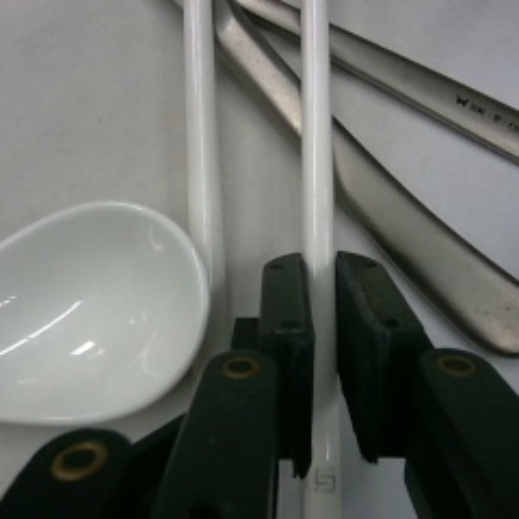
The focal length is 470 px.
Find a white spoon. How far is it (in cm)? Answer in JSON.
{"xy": [50, 340], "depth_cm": 8.4}
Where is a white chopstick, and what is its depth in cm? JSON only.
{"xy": [323, 478], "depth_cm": 8.6}
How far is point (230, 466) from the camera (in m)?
0.049
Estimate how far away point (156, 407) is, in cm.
9.0
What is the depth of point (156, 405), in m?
0.090
